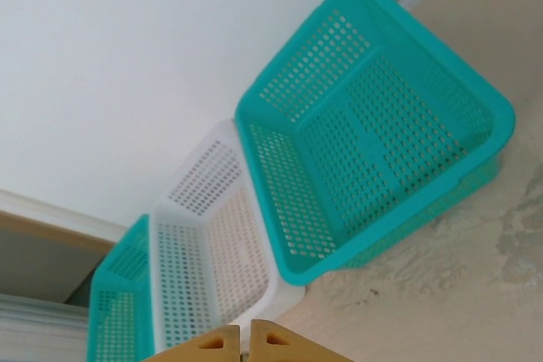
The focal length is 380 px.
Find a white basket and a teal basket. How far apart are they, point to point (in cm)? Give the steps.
White basket: pixel (215, 277), depth ≈ 67.5 cm
Teal basket: pixel (371, 128), depth ≈ 51.6 cm
Offset in the image plane ≈ 32.7 cm
Depth offset = 67.5 - 51.6 = 15.9 cm
Straight-line distance = sqrt(offset in the image plane^2 + depth offset^2) = sqrt(32.7^2 + 15.9^2) = 36.4 cm
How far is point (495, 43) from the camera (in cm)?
42.2
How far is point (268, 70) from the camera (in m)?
0.58
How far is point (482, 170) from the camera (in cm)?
33.7
